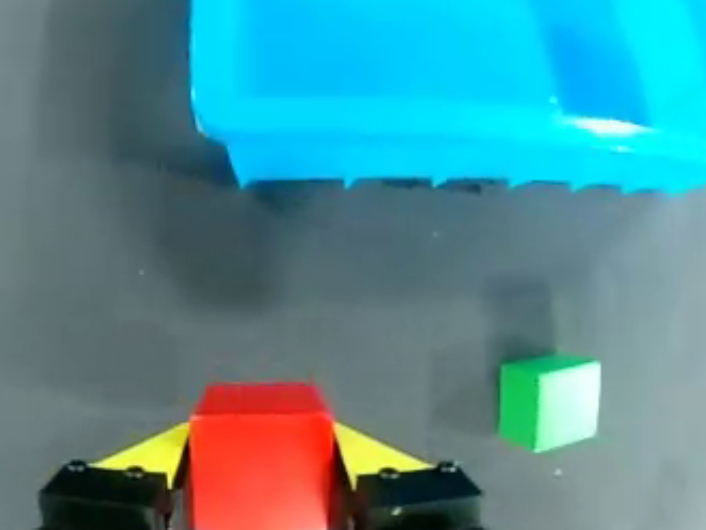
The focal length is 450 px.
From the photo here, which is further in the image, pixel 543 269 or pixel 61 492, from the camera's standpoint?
pixel 543 269

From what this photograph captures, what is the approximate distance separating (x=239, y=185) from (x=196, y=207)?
0.057 ft

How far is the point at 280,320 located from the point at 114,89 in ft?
0.366

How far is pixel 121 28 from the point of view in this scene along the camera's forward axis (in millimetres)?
152

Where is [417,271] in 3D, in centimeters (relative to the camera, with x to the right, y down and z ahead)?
(2.4, 0.2, 16.4)

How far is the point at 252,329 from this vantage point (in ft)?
0.499

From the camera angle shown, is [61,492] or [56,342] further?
[56,342]

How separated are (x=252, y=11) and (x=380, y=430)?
0.168m

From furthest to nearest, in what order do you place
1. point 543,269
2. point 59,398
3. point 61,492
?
point 543,269 > point 59,398 > point 61,492

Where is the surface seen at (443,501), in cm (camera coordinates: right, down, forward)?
(1.9, 4.3, 7.5)

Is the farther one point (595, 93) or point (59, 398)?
point (595, 93)

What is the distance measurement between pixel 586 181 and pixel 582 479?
0.131 meters

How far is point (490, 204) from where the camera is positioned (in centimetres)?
17.2

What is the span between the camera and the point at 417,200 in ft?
0.546

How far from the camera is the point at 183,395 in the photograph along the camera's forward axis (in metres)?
0.146

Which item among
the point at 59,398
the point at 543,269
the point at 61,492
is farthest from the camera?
the point at 543,269

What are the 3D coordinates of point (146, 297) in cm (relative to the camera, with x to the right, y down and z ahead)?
(-7.2, 1.2, 14.6)

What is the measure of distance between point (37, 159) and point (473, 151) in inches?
6.22

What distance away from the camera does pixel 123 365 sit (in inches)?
5.62

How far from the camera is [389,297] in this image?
16.1 centimetres

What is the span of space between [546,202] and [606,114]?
6.3 cm

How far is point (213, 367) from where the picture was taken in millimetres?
149

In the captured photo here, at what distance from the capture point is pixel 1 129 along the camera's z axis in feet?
0.456
